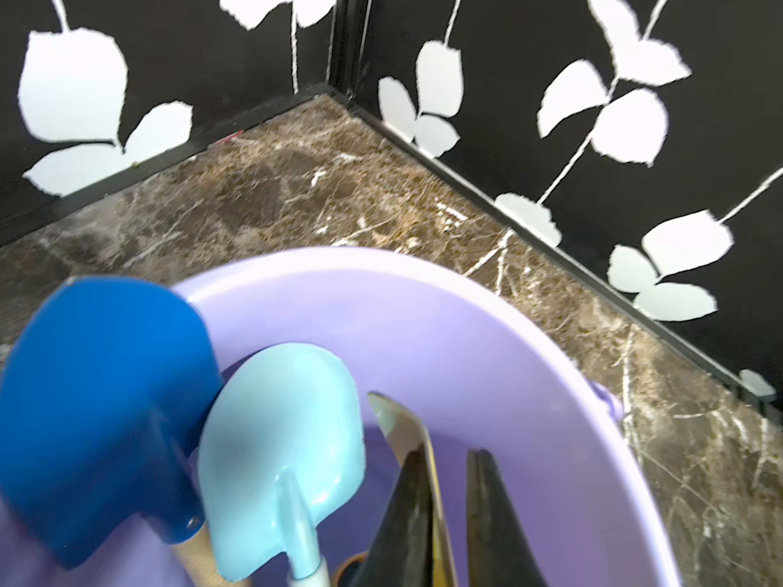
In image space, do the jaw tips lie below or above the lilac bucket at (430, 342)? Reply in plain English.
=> In the frame, the jaw tips are below the lilac bucket at (430, 342).
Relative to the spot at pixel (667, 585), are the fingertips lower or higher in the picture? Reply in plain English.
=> In the picture, the fingertips appear higher than the spot at pixel (667, 585).
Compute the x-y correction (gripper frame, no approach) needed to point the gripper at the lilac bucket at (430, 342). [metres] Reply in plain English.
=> The gripper should go 0.009 meters left and 0.033 meters down.
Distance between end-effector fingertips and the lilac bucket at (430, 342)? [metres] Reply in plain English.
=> Looks like 0.090 meters.
